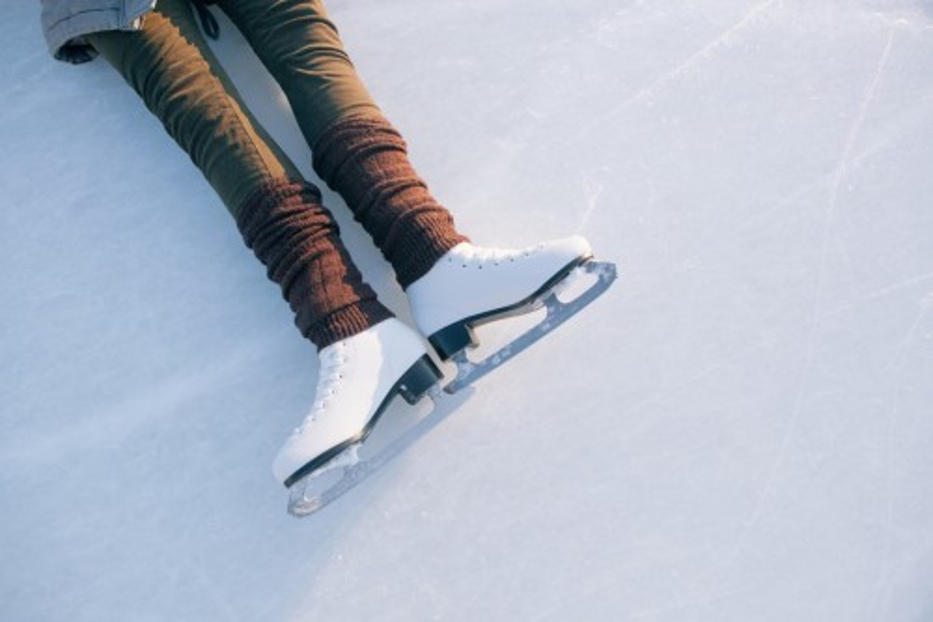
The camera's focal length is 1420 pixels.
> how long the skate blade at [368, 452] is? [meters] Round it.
Approximately 0.27 m.
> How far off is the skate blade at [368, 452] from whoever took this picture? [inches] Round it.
Approximately 73 in.
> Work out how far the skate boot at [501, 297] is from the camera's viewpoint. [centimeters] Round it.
Approximately 169 cm.
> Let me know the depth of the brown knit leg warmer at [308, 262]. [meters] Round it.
Approximately 1.68 m.
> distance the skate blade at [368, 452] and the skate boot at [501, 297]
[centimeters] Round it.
Approximately 30 cm.
